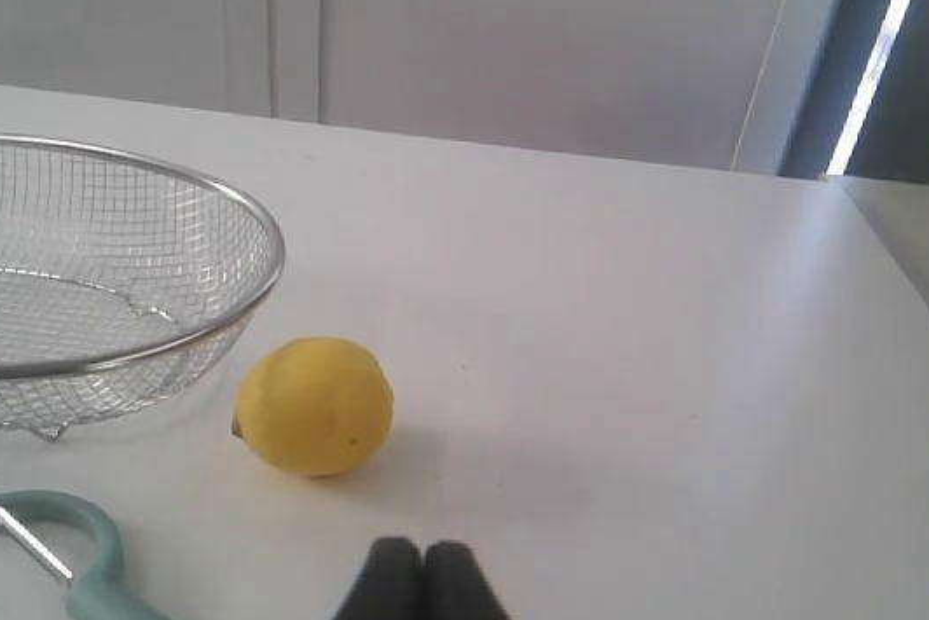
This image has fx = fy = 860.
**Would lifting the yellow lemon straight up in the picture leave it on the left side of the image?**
Yes

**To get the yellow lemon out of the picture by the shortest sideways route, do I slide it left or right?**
Left

